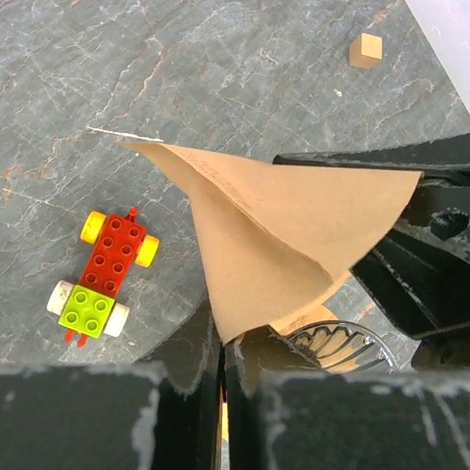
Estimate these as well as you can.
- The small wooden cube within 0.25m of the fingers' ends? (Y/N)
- N
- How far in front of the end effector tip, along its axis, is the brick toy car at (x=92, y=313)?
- around 0.079m
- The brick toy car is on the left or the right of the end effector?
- left
